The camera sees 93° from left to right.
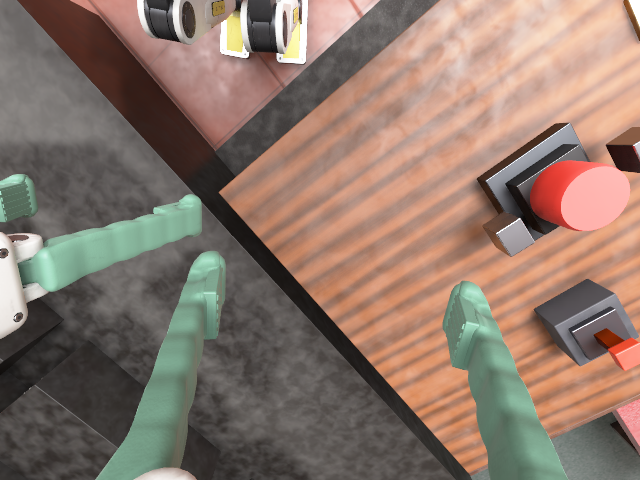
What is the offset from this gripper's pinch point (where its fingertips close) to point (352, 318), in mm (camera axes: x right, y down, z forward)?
(51, 116, 384)

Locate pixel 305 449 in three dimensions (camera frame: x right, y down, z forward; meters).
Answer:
(-0.056, 0.806, 1.165)

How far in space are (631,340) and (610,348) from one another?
0.027m

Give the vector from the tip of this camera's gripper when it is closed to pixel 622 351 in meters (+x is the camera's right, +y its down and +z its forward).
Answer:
(0.421, 0.129, 0.256)

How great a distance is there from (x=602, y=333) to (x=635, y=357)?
4.7 centimetres

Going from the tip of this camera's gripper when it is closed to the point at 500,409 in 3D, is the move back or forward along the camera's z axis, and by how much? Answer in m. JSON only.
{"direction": "back", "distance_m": 0.079}

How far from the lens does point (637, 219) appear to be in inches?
19.05

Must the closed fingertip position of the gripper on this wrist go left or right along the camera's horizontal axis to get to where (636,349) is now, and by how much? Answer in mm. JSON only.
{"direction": "right", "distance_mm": 438}

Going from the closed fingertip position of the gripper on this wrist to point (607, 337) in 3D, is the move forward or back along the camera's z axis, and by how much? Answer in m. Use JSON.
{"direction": "forward", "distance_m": 0.289}

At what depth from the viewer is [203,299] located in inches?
5.19

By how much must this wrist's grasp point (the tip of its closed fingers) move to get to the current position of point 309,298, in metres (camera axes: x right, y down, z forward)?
(-0.047, 0.182, 0.917)

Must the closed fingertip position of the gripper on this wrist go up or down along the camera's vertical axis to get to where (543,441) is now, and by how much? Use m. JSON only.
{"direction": "down", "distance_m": 0.026}

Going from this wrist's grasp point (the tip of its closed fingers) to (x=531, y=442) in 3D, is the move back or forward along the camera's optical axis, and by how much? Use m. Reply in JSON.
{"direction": "back", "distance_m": 0.093}

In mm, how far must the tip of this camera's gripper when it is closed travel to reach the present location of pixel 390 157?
345

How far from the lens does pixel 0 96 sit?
793 millimetres

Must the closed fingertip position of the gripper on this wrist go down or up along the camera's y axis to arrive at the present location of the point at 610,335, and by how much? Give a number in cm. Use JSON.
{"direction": "down", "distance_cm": 11.7}

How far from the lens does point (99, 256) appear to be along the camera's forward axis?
168 mm

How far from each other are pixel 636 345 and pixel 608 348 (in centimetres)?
3.7

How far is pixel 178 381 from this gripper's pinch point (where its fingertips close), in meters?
0.101

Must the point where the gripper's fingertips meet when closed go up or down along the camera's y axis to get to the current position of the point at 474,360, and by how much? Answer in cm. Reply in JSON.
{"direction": "down", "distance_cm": 2.1}
